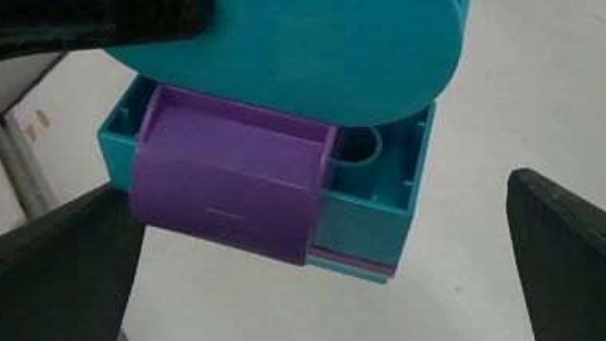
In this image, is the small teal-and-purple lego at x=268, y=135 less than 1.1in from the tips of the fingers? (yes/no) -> No.
